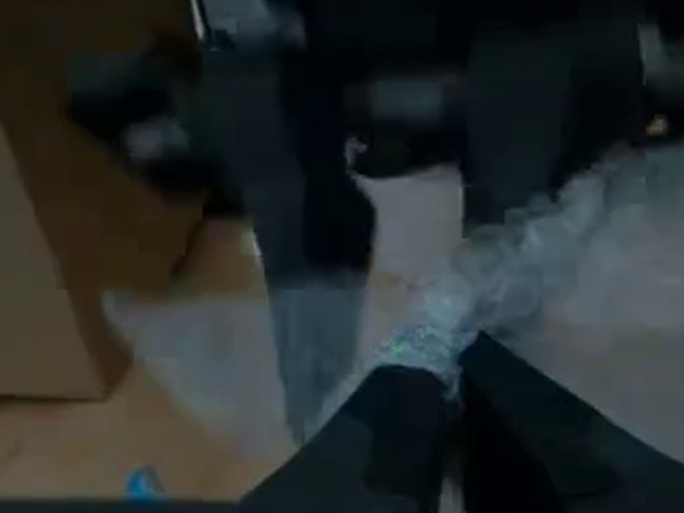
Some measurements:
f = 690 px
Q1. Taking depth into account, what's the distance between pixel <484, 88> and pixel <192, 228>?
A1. The distance of pixel <484, 88> from pixel <192, 228> is about 43.9 centimetres.

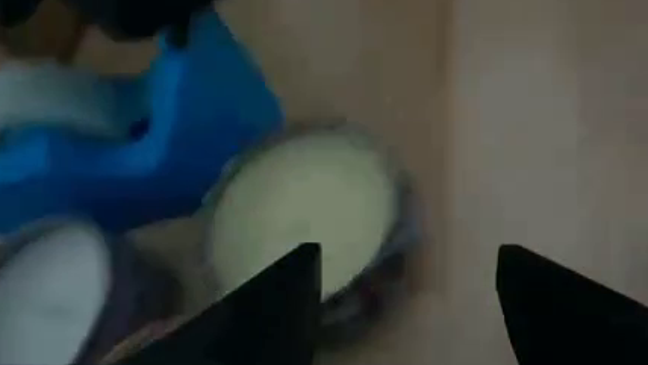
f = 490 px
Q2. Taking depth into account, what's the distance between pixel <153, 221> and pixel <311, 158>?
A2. The distance of pixel <153, 221> from pixel <311, 158> is about 7.5 centimetres.

